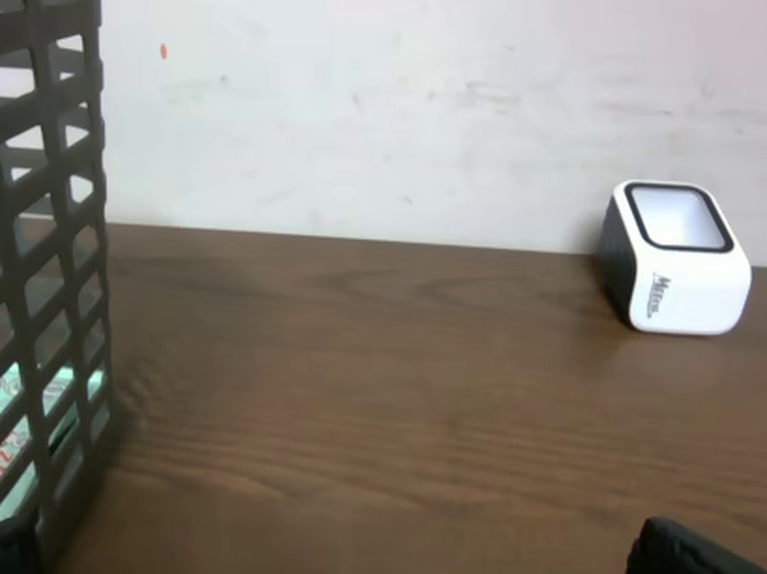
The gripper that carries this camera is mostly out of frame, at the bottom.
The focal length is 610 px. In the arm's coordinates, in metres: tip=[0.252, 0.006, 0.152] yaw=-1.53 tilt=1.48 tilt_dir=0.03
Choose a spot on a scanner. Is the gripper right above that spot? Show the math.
Scanner: pixel (676, 258)
Going straight down, the gripper lands: below the image
Error right in the image ≈ 0.262 m
Error up in the image ≈ 0.351 m
Image right, in the arm's axes = (cos(yaw), sin(yaw)) = (cos(-1.53), sin(-1.53)) = (0.041, -0.999)
Image up, in the arm's axes = (-sin(yaw), cos(yaw)) = (0.999, 0.041)
Move = error right * image right + error up * image up = 0.262 * (0.041, -0.999) + 0.351 * (0.999, 0.041) = (0.361, -0.247) m
Target = tip + move = (0.252, 0.006) + (0.361, -0.247) = (0.613, -0.241) m
Distance to move = sqrt(0.361^2 + (-0.247)^2) = 0.437 m
Lined up (within 0.02 m)? 0.437 >= 0.02, so no
